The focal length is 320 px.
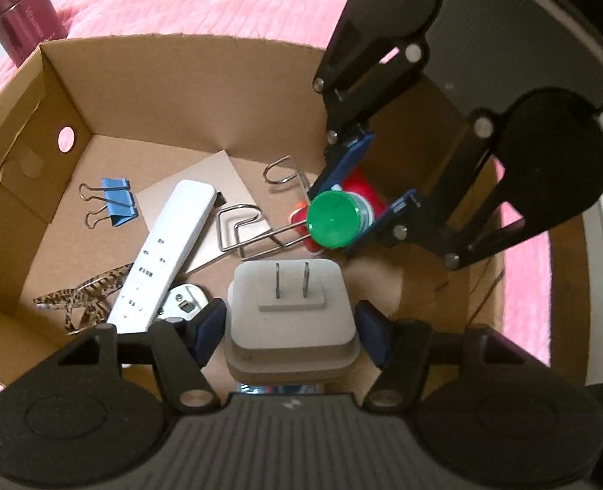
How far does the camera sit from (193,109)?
0.223 m

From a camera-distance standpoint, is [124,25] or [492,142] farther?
[124,25]

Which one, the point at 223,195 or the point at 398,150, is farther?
the point at 223,195

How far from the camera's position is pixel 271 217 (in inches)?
10.15

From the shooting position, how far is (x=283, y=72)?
0.576ft

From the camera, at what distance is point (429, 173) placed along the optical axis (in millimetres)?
219

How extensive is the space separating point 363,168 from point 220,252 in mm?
127

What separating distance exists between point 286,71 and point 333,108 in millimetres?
50

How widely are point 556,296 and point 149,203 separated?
1.293 feet

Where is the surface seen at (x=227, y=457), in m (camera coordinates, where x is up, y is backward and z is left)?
(-0.036, -0.044, 0.012)

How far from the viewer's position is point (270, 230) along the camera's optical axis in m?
0.250

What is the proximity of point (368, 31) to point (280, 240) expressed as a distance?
0.551 ft

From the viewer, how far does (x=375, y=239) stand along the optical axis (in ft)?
0.531

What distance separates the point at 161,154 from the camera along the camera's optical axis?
0.270 metres

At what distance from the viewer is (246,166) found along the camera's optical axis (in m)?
0.271

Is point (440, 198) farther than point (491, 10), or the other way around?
point (440, 198)

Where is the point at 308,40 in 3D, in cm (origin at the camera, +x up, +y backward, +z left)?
(24.8, -33.7, -1.0)

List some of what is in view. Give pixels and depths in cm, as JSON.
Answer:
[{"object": "white plug adapter", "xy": [290, 299], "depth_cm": 14.0}, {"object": "cardboard box", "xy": [135, 61], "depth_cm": 18.0}]
